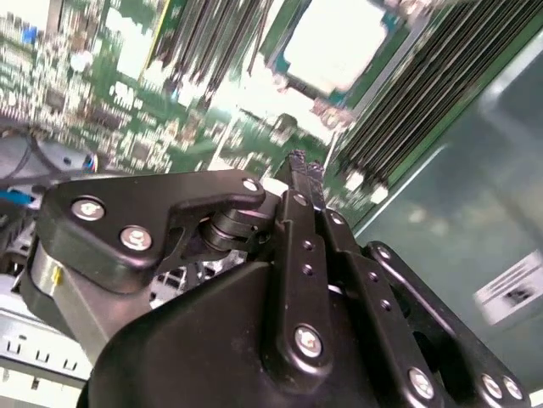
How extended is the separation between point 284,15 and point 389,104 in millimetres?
79

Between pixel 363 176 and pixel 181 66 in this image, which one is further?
pixel 363 176

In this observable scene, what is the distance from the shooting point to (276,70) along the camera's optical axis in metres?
0.19

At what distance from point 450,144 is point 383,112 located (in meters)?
0.05

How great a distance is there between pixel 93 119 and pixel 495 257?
23.7 centimetres

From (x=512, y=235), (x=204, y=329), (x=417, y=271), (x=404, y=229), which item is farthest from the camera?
(x=404, y=229)

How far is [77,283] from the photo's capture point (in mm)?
68

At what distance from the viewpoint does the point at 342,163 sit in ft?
0.71

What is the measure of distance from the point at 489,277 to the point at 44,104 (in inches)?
10.45

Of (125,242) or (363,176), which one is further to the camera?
(363,176)

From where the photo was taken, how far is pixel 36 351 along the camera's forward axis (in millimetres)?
228

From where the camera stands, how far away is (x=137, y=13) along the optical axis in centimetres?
18.0

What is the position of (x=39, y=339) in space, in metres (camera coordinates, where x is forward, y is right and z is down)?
(0.220, -0.153, 0.091)

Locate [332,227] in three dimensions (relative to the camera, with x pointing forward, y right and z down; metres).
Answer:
(0.118, 0.022, 0.009)

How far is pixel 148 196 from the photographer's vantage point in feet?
0.28

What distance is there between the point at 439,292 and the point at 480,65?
128 mm

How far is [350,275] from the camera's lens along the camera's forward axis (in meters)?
0.09

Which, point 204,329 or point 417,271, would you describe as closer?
point 204,329

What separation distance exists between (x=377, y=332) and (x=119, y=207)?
2.52 inches

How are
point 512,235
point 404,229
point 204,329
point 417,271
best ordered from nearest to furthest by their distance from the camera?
point 204,329, point 512,235, point 417,271, point 404,229

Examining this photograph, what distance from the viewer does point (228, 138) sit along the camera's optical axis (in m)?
0.22

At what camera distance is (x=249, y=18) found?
0.581ft

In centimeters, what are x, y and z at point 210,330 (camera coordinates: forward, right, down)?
(6.4, -1.1, 2.4)
